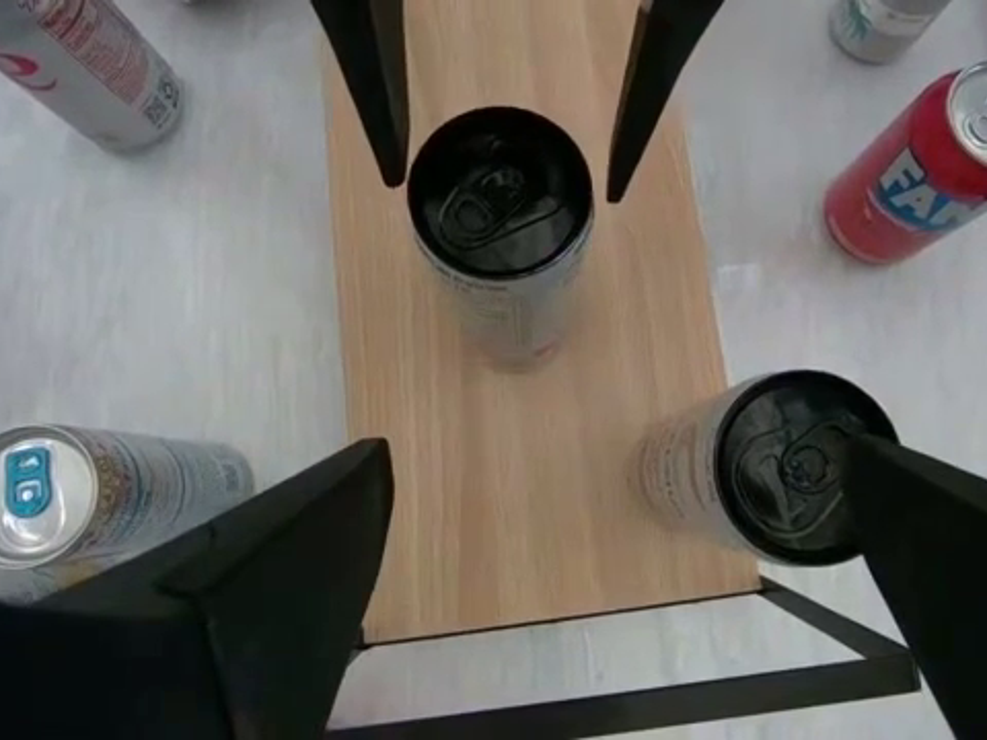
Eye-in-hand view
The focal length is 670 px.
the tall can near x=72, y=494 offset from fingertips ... 19 cm left, then 7 cm down, then 11 cm forward
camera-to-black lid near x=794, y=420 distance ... 19 cm
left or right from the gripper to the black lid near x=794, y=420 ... right
